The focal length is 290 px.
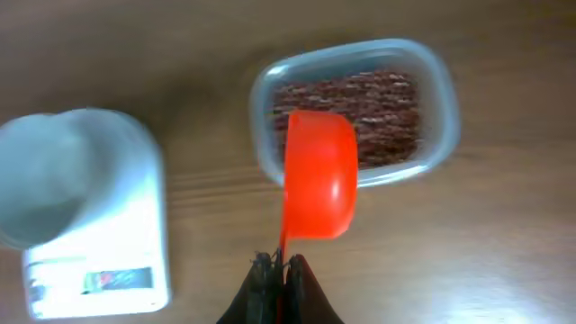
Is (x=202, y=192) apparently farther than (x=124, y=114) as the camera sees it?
No

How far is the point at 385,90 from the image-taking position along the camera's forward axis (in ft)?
0.882

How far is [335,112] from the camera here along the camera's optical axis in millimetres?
269

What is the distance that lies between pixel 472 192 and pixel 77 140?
40.9cm

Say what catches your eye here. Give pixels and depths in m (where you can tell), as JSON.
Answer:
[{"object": "scale", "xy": [85, 216], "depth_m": 0.259}, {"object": "orange-red scoop", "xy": [319, 175], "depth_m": 0.095}, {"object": "clear tub", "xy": [441, 99]}]

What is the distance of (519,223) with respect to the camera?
0.923 feet

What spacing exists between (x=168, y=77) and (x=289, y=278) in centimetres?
33.7

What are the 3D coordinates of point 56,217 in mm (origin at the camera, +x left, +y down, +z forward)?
(231, 56, 291)

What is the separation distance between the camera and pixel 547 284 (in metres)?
0.272

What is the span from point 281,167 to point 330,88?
91 mm

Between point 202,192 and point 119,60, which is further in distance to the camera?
point 119,60

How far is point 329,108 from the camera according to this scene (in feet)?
0.883

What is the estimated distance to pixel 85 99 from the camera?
0.362m

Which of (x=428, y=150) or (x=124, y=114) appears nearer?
(x=428, y=150)

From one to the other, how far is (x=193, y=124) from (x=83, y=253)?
0.181m

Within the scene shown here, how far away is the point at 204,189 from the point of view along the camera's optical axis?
12.83 inches

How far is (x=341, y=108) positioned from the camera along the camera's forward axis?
27.0 centimetres

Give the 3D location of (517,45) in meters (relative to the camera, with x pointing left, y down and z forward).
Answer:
(-0.244, -0.122, 0.304)
